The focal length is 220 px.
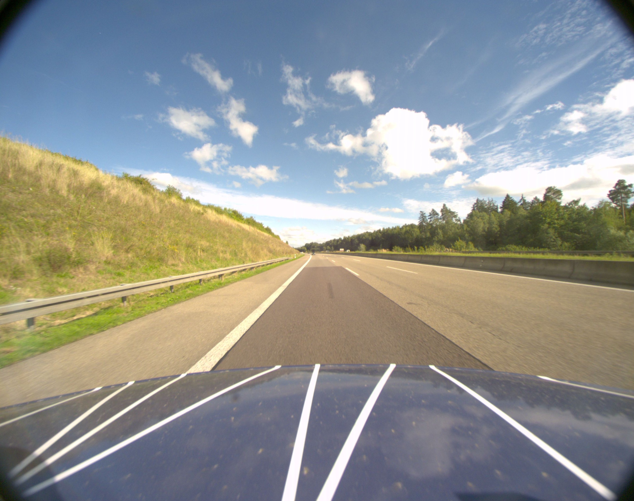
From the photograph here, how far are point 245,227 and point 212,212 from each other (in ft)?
61.8

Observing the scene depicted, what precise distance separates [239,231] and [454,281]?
41.5m

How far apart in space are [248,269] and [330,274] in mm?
5979

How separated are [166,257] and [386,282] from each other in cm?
1266

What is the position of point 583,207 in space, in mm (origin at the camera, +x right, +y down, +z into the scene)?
(67158, -11596, 56380)

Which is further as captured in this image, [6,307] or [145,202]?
[145,202]

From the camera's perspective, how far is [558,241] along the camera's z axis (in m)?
53.4

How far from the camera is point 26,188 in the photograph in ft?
35.6

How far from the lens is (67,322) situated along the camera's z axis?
6027 millimetres

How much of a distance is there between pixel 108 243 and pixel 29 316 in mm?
7103

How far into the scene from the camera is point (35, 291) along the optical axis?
645 centimetres

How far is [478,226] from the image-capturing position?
75438mm

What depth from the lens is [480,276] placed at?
1179 cm

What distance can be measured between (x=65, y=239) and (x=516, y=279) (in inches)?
740

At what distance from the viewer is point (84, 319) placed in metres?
6.28

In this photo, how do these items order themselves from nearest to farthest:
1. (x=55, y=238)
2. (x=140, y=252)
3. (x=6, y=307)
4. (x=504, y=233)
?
(x=6, y=307)
(x=55, y=238)
(x=140, y=252)
(x=504, y=233)

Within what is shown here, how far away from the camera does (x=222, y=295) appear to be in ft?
29.2

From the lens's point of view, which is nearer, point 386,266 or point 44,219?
point 44,219

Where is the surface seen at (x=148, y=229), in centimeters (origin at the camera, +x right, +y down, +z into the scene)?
(-1204, -163, 1576)

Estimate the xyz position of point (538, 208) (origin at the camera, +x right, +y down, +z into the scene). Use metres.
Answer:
(58.02, -11.64, 58.56)

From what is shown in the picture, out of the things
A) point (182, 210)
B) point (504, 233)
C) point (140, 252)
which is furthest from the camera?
point (504, 233)

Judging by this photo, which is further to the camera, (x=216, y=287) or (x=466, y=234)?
(x=466, y=234)

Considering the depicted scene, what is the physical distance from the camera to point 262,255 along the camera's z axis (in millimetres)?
32025
